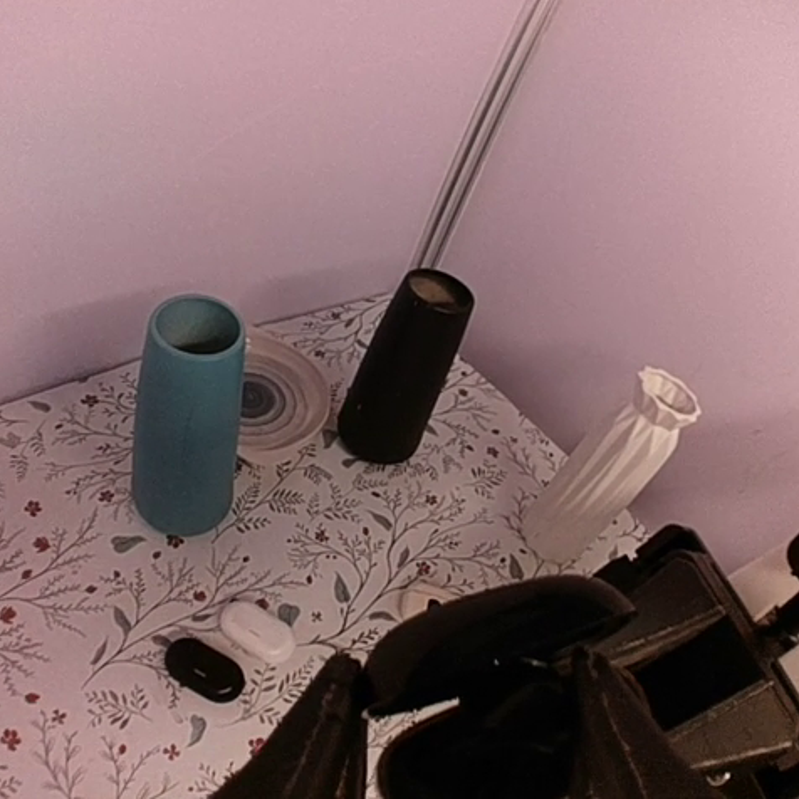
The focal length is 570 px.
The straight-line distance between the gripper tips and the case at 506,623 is 1.5 centimetres.
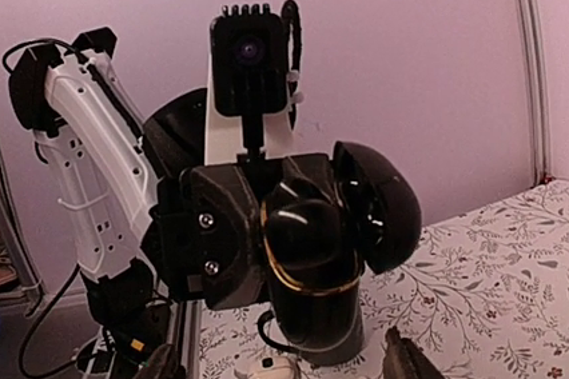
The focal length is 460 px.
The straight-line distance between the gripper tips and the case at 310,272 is 2.2 centimetres.
